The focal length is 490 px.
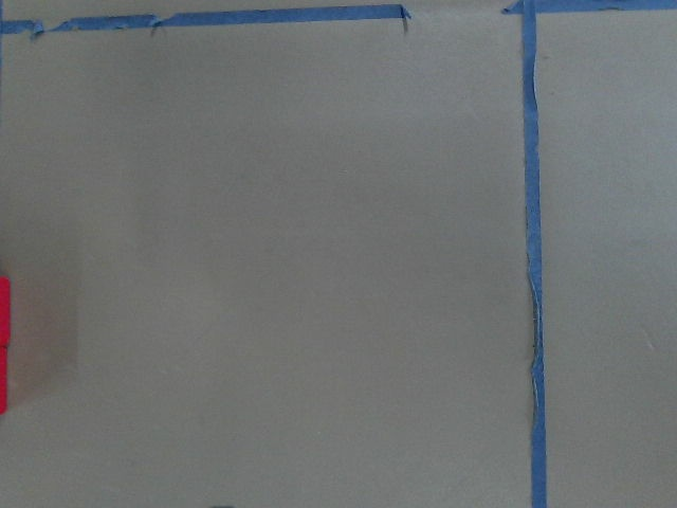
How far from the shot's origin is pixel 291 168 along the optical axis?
13.94 inches

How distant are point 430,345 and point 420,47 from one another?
214 millimetres

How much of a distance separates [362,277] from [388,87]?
139 millimetres

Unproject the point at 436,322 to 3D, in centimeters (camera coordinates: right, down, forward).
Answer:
(6.8, 4.9, 34.4)

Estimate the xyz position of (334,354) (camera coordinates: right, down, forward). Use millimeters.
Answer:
(-4, 72, 347)

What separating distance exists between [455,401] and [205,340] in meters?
0.18

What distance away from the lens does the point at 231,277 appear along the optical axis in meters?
0.35

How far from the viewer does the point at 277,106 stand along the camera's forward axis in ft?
1.17

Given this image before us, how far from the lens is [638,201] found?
34.1 centimetres

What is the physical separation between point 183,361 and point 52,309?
0.10m

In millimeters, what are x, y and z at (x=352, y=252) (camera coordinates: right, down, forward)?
(9, 0, 349)

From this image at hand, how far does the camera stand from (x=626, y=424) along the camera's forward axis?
0.34m

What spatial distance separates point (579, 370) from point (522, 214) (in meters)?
0.12

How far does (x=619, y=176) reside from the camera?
342 mm

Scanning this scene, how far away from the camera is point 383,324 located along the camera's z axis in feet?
1.14

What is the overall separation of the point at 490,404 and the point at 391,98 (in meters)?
0.23

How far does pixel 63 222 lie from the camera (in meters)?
0.36

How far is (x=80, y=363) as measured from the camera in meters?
0.35
